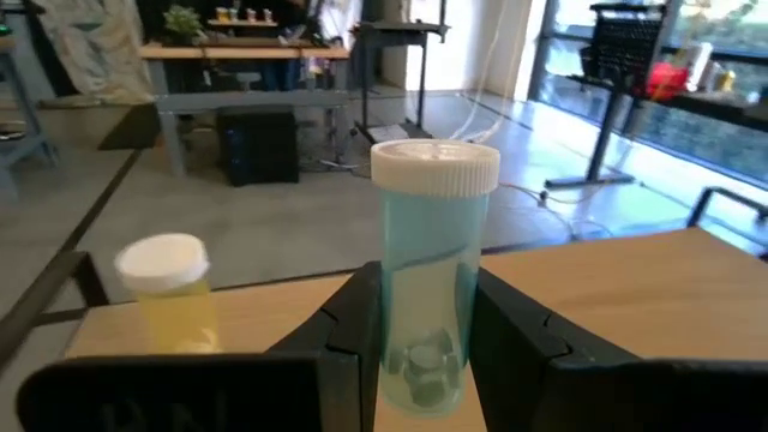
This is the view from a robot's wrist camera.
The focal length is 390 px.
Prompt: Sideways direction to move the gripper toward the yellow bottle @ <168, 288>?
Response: left

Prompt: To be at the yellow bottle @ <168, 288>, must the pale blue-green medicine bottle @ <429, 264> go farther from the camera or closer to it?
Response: farther

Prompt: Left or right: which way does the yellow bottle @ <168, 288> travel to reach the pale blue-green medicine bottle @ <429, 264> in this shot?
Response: right

